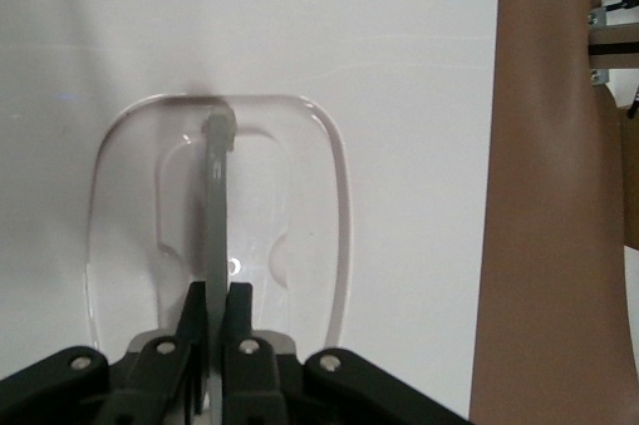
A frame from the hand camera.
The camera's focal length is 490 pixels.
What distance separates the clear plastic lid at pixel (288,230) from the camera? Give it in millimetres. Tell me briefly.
The clear plastic lid at pixel (288,230) sits about 178 millimetres away.
